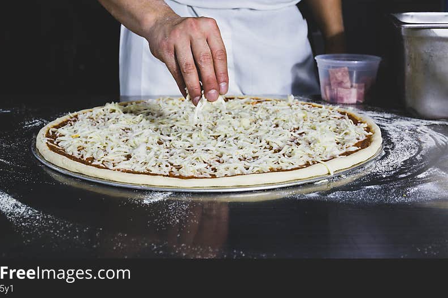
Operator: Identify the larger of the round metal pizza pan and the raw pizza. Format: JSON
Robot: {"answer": "raw pizza"}
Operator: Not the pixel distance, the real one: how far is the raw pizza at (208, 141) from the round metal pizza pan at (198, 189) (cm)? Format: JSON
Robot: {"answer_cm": 15}
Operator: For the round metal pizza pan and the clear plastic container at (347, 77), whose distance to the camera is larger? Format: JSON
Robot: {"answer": "clear plastic container"}
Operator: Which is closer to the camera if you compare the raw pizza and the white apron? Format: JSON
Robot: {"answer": "raw pizza"}
